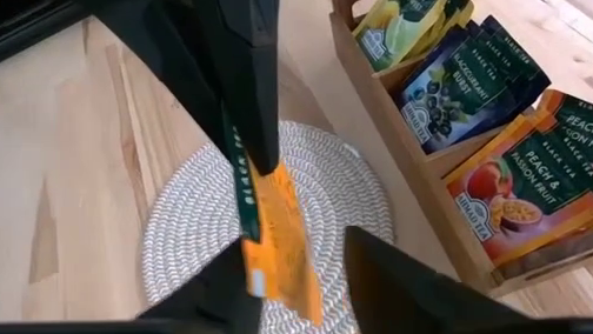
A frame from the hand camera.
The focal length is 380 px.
(1) How far back from the lens is the surface at x=438, y=91?
Solution: approx. 26.2 cm
(2) what depth is the surface at x=120, y=31 at
Solution: approx. 9.9 cm
(3) The surface at x=398, y=273 or the surface at x=235, y=28: which one is nearer the camera?
Solution: the surface at x=398, y=273
(4) Give the depth of the surface at x=475, y=33 relative to the camera.
Solution: approx. 25.9 cm
(5) Find the depth of the surface at x=293, y=208.
Solution: approx. 12.9 cm
